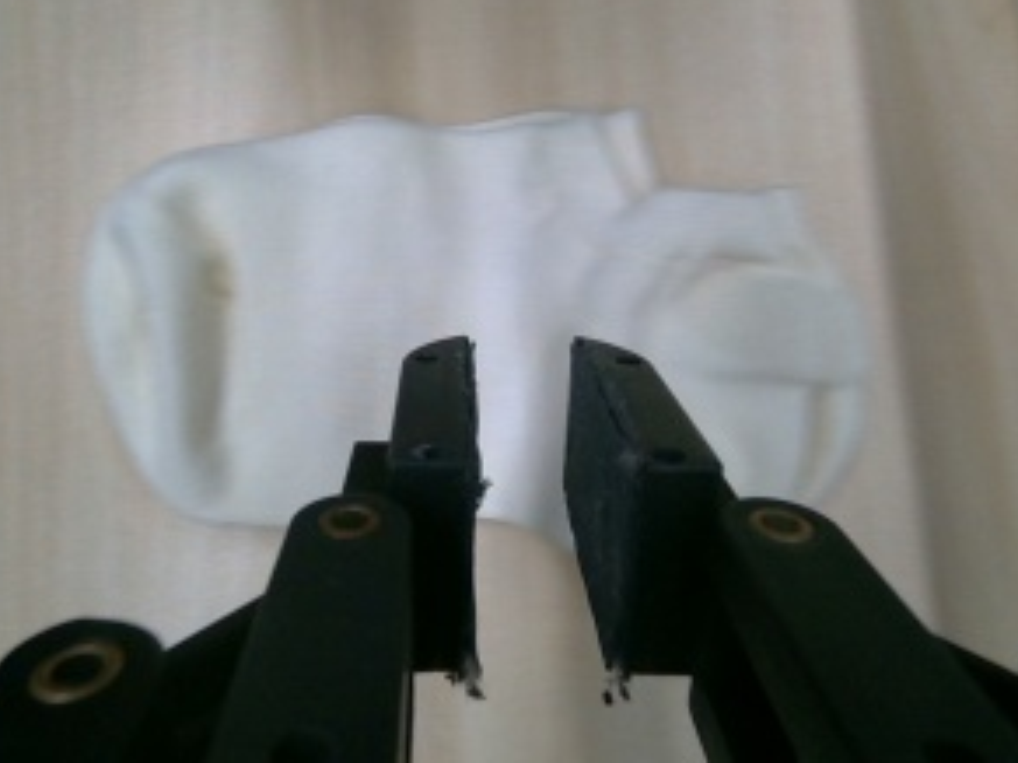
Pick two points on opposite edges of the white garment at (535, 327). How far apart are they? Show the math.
Actual span ≈ 17.1 cm
Endpoints: (89, 327), (858, 327)
Apparent span = 858 - 89 = 769 px
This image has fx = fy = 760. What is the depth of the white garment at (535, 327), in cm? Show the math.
Depth = focal length × actual span / apparent span = 760 × 17.1 / 769 = 16.9 cm
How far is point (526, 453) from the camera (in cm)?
16.4
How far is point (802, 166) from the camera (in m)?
0.169
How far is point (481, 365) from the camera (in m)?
0.167
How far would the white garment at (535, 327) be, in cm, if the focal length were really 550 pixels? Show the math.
Depth = focal length × actual span / apparent span = 550 × 17.1 / 769 = 12.2 cm
